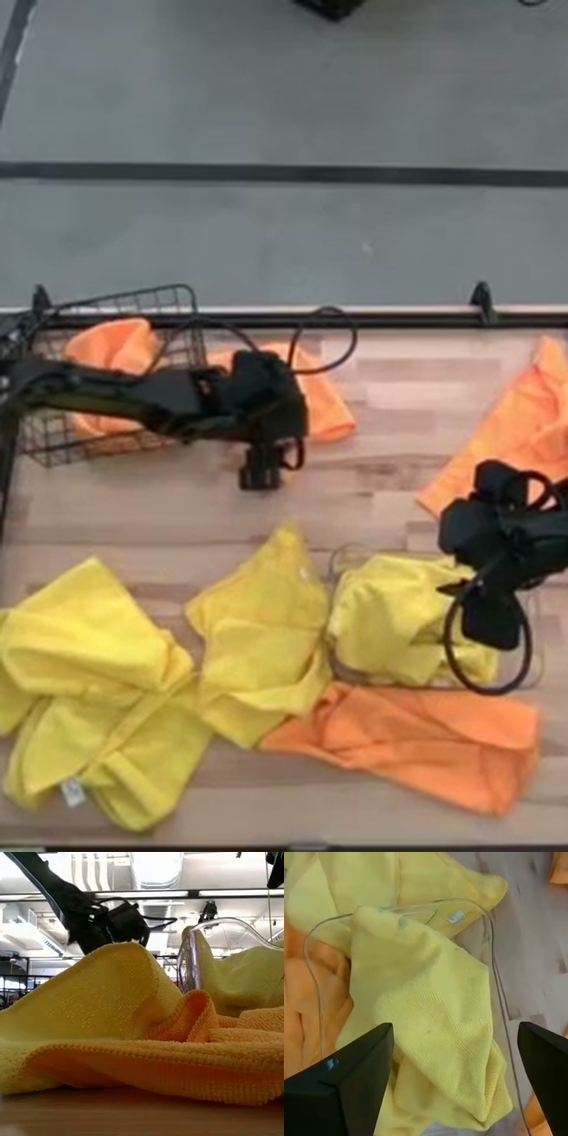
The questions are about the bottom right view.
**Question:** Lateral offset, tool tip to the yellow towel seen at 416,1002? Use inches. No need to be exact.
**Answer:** 1 in left

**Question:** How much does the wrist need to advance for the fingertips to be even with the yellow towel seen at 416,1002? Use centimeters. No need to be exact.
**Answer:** 10 cm

